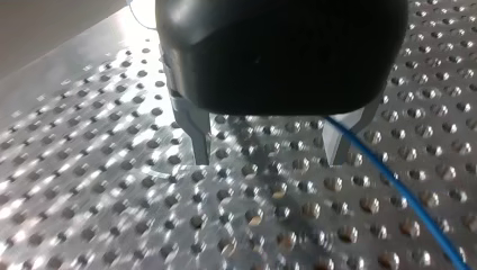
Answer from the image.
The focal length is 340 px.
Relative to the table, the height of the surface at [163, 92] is 0.0 centimeters.
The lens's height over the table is 15.6 centimeters.
